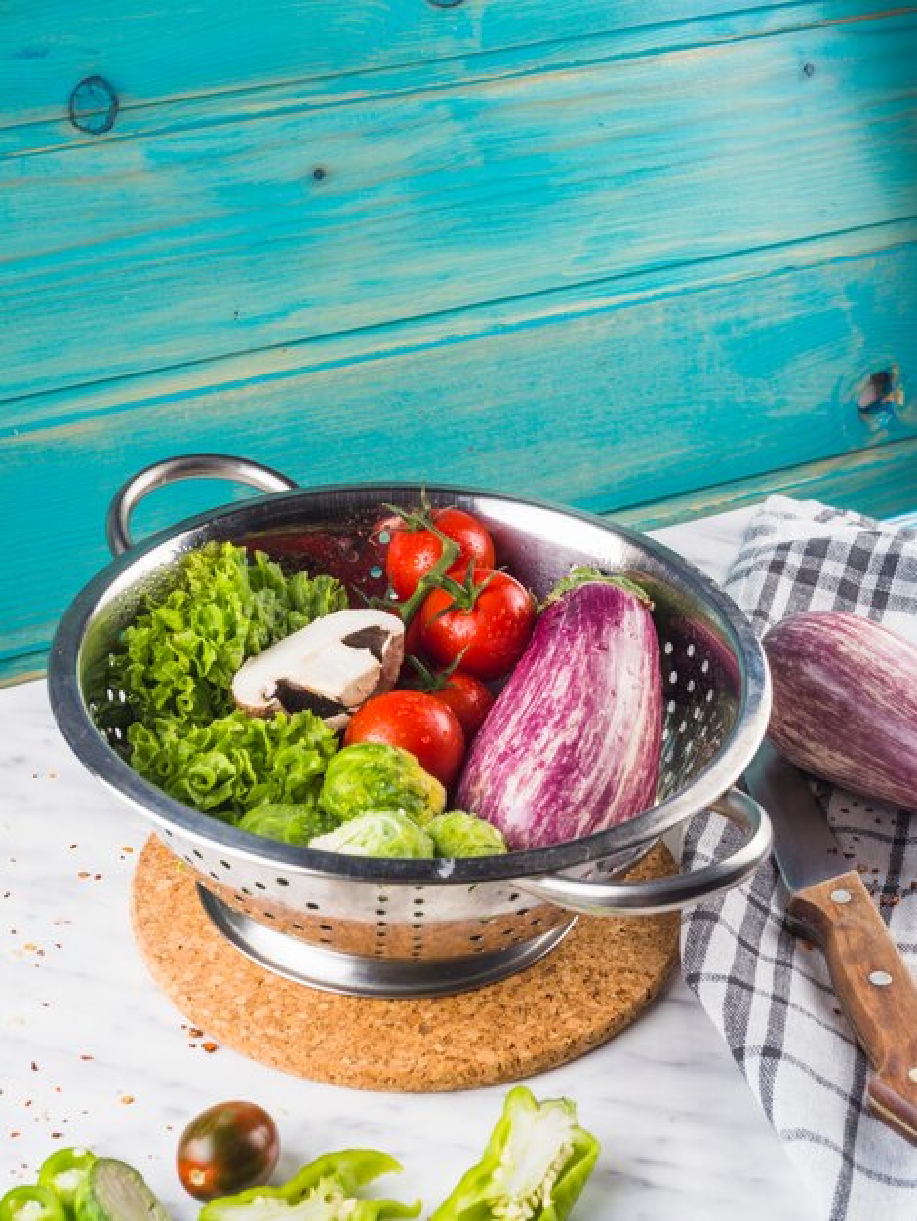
<question>closer to camera: the mushroom cap or the sliced green chili pepper near <317, 1192>?</question>
<answer>sliced green chili pepper</answer>
<question>From where this photo was taken, how far away is the curly green lettuce near <209, 632>, in inches? A rough figure will do.</question>
<answer>31</answer>
<question>distance camera the round cork mat
In inches, please. A rough figure will do.</question>
<answer>28</answer>
<question>Compute the depth of the spot at pixel <18, 820> in camera coordinates. In inches, please. A rough figure will do.</question>
<answer>32</answer>
<question>Camera distance of the spot at pixel <262, 662>, in inches? A rough figure will do.</question>
<answer>32</answer>
